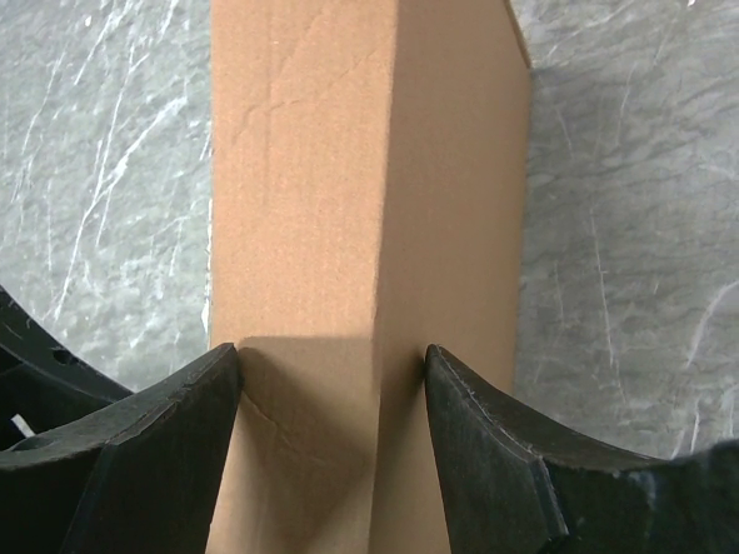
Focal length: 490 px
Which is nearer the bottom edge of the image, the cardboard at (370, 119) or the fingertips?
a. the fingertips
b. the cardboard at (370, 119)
a

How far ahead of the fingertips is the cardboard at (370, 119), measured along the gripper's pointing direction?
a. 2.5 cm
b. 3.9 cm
b

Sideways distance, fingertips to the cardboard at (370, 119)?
1.1 cm right

